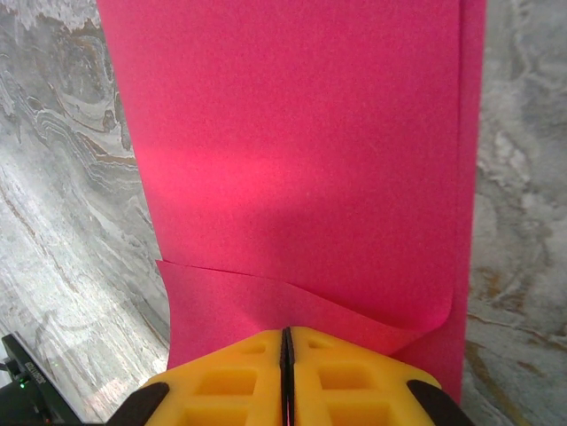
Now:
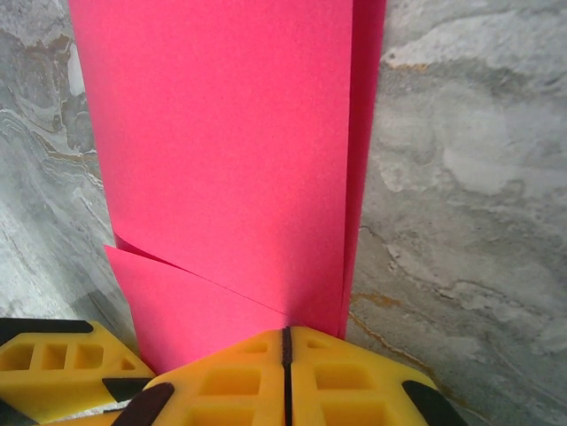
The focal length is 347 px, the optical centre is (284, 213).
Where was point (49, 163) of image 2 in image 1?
[97, 169]
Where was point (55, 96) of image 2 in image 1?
[107, 87]
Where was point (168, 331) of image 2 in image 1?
hidden
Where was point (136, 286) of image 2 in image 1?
[211, 313]
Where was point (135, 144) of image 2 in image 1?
[221, 138]
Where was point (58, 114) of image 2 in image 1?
[111, 109]
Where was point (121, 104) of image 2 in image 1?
[204, 86]
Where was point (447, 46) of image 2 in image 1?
out of view
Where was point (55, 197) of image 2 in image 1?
[103, 208]
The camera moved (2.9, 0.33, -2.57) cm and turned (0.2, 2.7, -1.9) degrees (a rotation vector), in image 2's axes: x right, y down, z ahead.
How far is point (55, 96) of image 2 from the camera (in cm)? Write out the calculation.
Same point in image 1: (107, 87)
Lens distortion: small
Corrected for the turn = (107, 87) rotated by (-0.2, -2.7, 1.9) degrees = (91, 79)
Disparity in x = 91 - 55 = 36 px
Pixels from centre = 91 - 284 = -193 px
Depth = (focal length * move right - pixels from centre * move ahead) / disparity = (347 * 2.9 - (-193) * (-2.57)) / 36 = (1006.3 - 496.01) / 36 = 510.29 / 36 = 14.2 cm
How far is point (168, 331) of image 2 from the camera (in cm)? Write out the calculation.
Same point in image 1: hidden, so can't triangulate
Depth: about 13.3 cm
